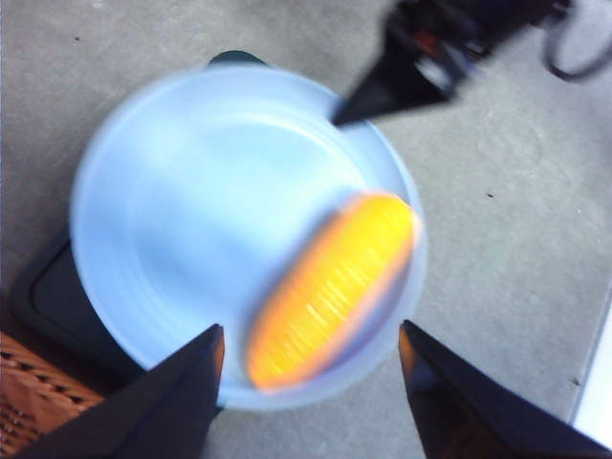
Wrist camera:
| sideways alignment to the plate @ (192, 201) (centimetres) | 7.7 left |
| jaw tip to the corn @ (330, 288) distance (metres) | 0.138 |
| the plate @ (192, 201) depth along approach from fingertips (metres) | 0.157 |
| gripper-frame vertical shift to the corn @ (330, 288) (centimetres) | 5.3 down |
